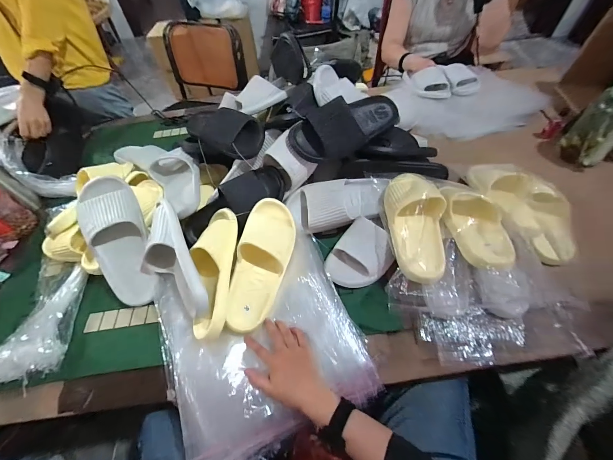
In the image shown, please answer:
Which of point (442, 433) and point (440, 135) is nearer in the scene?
point (442, 433)

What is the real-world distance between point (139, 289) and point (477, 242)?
651 mm

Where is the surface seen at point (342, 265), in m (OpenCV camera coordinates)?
(0.076, 0.074, 0.564)

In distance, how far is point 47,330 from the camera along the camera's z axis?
50.7 cm

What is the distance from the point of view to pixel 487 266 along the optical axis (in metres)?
0.435

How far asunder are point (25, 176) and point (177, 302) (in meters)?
0.608

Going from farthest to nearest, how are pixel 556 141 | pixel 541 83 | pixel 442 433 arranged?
1. pixel 541 83
2. pixel 556 141
3. pixel 442 433

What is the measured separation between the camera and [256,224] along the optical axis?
548mm

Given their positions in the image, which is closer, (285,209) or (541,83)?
(285,209)

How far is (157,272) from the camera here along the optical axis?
0.558m

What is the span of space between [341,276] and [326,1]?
1.975m

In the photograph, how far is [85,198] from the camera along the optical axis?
535 mm

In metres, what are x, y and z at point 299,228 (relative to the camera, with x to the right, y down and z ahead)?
(-0.016, -0.003, 0.591)

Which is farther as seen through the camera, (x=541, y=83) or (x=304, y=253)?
(x=541, y=83)

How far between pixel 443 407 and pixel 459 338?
5.40 inches

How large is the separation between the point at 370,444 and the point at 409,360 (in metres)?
0.161

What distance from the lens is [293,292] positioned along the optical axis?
0.537 meters

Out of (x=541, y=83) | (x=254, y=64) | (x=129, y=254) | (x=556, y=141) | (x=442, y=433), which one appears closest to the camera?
(x=442, y=433)

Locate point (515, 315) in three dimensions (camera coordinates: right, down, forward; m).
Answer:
(0.385, 0.157, 0.495)

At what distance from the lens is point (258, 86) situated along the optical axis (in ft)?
2.296

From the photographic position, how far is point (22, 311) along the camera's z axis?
0.579 meters

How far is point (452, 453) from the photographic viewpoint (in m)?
0.463

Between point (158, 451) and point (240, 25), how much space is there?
2136 mm
